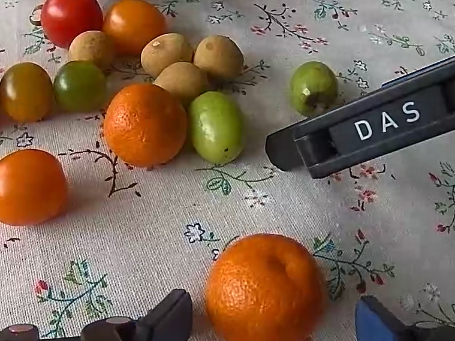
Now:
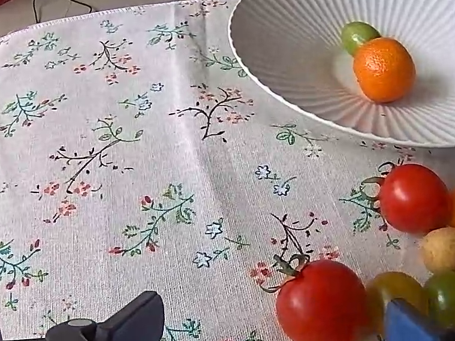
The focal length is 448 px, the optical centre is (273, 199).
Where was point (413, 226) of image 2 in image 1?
[62, 36]
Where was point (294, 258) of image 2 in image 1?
out of view
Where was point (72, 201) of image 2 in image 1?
out of view
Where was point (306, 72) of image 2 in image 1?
out of view
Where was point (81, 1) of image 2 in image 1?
out of view
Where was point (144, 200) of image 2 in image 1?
out of view
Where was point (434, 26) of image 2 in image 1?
out of view
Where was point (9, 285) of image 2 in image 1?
out of view
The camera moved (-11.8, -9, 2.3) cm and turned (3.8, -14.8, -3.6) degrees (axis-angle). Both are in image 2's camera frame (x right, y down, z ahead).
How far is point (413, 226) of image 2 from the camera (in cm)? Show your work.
Match in image 1: (62, 36)
Lens distortion: too large to triangulate
Estimated depth ≈ 21.1 cm
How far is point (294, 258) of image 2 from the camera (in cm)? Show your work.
Match in image 1: out of view, so can't triangulate
Estimated depth ≈ 21.4 cm
